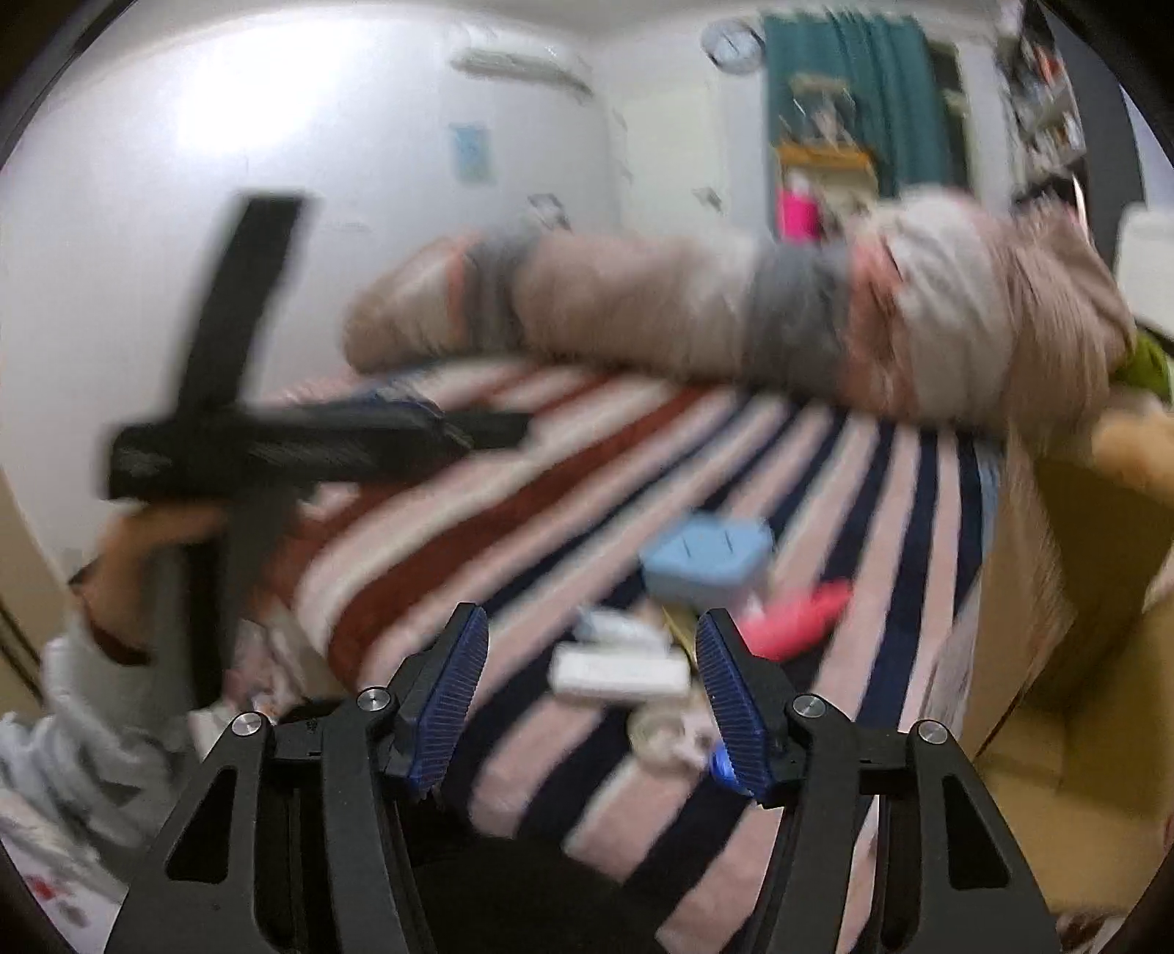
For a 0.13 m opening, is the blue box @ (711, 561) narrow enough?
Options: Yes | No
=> Yes
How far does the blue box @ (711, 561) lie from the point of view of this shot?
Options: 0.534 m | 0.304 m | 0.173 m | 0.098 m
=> 0.304 m
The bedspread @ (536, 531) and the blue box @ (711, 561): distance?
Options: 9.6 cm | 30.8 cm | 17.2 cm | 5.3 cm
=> 17.2 cm
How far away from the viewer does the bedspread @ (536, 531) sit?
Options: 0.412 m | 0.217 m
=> 0.412 m
